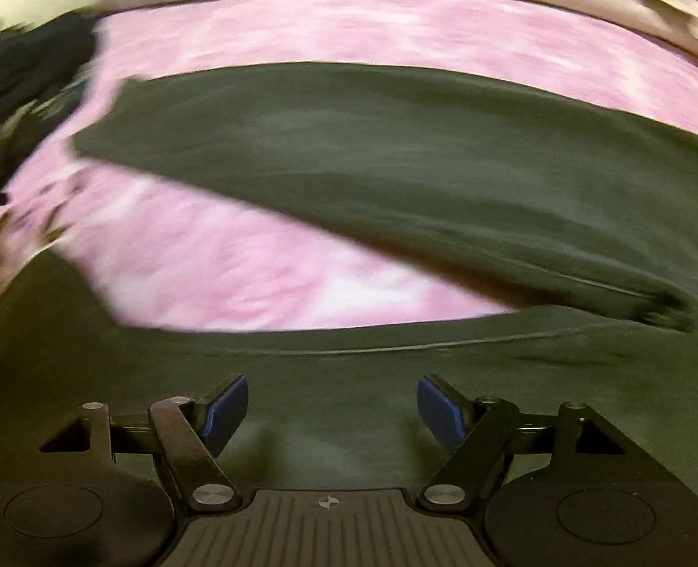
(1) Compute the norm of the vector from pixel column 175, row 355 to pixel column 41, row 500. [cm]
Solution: Estimated: 20.6 cm.
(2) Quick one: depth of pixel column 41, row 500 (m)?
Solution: The camera is 0.043 m from pixel column 41, row 500.
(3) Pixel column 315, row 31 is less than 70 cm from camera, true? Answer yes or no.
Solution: yes
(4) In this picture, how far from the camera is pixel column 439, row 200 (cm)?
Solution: I'd estimate 26.0 cm.
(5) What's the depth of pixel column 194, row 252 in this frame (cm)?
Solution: Roughly 28.6 cm.
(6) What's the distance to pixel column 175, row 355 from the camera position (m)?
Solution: Roughly 0.239 m.
